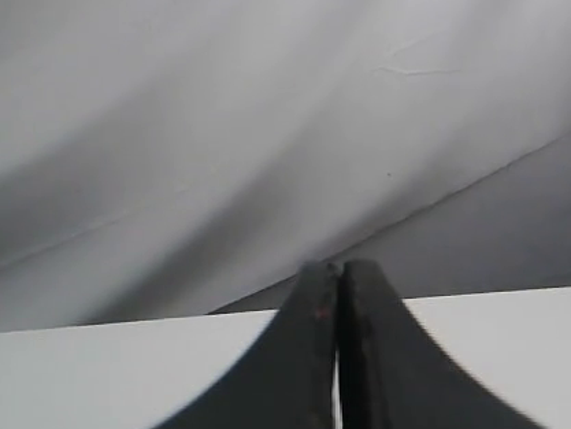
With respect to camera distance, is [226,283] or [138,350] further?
[226,283]

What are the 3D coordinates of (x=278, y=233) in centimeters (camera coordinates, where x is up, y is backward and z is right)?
(-2.8, -100.5, -1.0)

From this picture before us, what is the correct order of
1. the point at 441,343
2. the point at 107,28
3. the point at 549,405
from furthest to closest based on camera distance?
the point at 107,28 → the point at 441,343 → the point at 549,405

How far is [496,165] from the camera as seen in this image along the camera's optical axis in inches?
39.29

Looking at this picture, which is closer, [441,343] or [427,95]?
[441,343]

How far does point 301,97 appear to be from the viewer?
0.942 m

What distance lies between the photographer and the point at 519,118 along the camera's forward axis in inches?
38.51

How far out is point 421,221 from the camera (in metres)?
1.021

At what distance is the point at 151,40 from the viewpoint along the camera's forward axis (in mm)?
900

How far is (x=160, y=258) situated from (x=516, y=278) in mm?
552

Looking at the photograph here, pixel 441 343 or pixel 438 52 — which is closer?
pixel 441 343

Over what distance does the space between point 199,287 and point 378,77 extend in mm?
406

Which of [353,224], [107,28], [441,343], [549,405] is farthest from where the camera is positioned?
[353,224]

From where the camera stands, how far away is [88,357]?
2.314 feet

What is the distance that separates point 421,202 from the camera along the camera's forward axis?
1.008m

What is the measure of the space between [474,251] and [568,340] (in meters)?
0.401

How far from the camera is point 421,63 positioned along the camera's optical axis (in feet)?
3.092

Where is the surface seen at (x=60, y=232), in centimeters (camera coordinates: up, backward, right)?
(-2.3, -97.8, -31.1)

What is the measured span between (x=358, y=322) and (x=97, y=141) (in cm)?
89.0

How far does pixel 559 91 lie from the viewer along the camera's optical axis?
3.178 feet

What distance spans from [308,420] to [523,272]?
106.3cm

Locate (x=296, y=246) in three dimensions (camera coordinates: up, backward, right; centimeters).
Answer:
(-4.7, -101.5, 1.7)

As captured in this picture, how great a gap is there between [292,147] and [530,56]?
1.226 feet
